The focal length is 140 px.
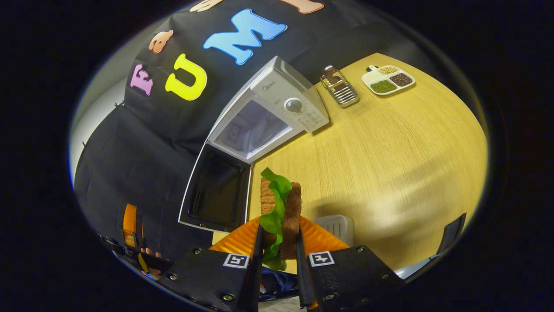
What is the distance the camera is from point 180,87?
609 mm

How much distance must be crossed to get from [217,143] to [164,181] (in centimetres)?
113.3

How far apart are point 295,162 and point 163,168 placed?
146.2 centimetres

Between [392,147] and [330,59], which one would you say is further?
[330,59]

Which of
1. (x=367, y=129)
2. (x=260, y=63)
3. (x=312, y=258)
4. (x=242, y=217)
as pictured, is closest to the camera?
(x=312, y=258)

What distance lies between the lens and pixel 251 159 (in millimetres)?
568

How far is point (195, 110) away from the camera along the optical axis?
76.3 centimetres

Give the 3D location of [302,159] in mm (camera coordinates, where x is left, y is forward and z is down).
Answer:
(-74, 402, 11)

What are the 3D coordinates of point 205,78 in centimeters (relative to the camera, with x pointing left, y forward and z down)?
(38.7, 58.1, -48.1)

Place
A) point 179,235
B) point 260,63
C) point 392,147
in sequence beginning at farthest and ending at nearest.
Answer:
point 179,235
point 260,63
point 392,147

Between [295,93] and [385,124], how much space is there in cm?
22.9

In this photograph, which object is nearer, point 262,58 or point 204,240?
point 262,58

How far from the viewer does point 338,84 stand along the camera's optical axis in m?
0.306

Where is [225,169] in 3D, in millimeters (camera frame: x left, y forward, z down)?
(187, 480, 56)

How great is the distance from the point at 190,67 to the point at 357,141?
86.7cm

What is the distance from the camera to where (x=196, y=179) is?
1.259 feet

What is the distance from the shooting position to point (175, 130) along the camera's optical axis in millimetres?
872

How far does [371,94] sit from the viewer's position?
309 millimetres

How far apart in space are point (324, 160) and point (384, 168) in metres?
0.155

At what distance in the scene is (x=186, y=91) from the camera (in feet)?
2.090

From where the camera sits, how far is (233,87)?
638 mm

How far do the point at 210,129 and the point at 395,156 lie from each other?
0.996 m

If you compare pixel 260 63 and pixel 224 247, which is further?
pixel 260 63
